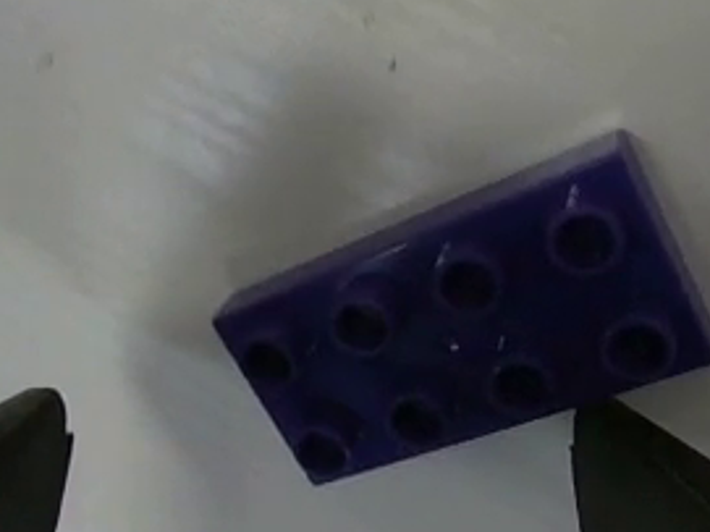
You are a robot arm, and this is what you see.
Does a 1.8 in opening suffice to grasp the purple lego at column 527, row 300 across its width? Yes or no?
yes
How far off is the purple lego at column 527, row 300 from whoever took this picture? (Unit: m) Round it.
0.13
